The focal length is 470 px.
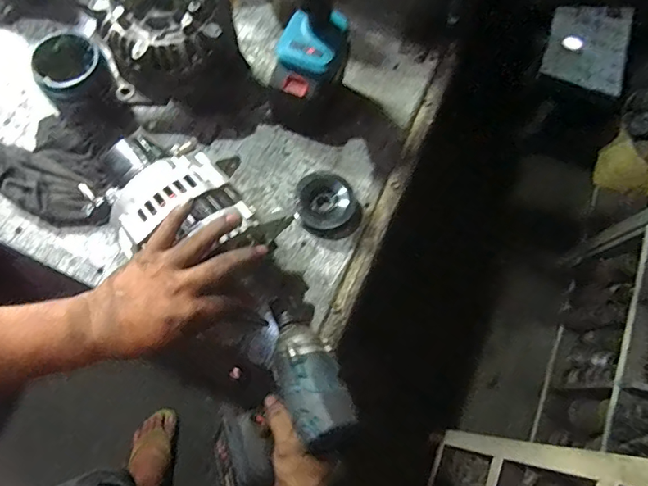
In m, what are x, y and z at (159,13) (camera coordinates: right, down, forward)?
(-0.192, -0.265, 0.525)

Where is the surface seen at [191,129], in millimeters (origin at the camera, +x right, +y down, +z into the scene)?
(-194, -164, 661)

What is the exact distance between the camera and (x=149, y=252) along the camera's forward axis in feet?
1.401

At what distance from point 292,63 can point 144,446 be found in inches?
45.34

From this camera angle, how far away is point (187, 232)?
45.5 cm

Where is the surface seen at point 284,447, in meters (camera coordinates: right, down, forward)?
(-0.041, 0.202, 0.461)

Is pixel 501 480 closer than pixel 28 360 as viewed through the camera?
No

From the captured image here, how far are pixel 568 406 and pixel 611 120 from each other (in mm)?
924

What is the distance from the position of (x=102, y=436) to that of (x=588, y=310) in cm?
146.8

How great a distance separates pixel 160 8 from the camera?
20.75 inches

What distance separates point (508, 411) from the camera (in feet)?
4.726

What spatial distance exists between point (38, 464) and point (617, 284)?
1705 millimetres

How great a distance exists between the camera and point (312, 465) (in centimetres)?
46.8

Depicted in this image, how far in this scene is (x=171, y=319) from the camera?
41.3 cm

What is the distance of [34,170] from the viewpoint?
582 mm

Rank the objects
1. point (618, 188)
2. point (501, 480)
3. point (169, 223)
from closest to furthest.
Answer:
point (169, 223), point (501, 480), point (618, 188)

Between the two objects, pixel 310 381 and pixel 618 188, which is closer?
pixel 310 381

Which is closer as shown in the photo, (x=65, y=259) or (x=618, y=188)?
(x=65, y=259)

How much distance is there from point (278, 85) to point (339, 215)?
182mm

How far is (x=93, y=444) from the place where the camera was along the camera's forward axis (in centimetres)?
135.7

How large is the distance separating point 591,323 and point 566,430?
0.309m

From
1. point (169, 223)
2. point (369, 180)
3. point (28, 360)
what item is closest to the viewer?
point (28, 360)

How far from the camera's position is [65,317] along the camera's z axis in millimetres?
393
